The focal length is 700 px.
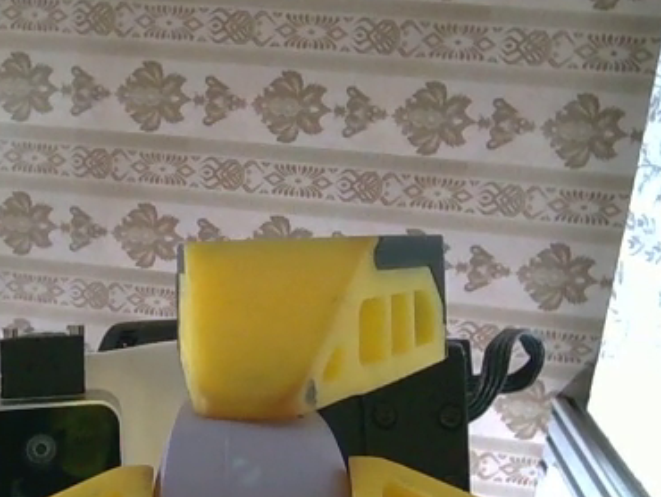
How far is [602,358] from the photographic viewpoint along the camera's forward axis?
633mm

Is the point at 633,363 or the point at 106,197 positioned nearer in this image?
the point at 633,363

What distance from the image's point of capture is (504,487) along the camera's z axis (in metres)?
0.765

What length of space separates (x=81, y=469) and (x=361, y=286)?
102mm

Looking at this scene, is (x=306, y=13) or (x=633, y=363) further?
(x=306, y=13)

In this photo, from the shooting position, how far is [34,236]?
701mm

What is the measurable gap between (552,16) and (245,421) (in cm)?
63.5

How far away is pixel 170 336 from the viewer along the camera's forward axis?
21.2cm

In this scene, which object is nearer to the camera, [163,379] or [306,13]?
[163,379]

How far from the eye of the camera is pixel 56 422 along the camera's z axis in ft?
0.548

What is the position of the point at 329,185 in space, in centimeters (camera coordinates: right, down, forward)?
(-0.2, -6.2, 68.7)

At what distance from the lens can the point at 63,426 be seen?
167 mm

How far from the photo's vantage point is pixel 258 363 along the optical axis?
0.312 ft

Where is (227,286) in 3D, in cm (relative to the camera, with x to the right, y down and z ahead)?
(-1.4, 0.5, 9.7)

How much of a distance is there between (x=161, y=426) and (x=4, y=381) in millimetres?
43

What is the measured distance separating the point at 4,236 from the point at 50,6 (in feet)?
0.795

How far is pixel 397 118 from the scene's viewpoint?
67.1 cm

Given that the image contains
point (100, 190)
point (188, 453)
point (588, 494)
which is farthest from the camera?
point (100, 190)

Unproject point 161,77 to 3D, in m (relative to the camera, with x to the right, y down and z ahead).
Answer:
(-0.164, -0.166, 0.660)

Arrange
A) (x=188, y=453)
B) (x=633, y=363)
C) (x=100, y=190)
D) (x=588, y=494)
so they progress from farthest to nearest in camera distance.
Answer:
(x=100, y=190) > (x=588, y=494) > (x=633, y=363) > (x=188, y=453)

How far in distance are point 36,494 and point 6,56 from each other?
0.603 m

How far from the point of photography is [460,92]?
664 millimetres

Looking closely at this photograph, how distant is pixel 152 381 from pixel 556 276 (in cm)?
58.4
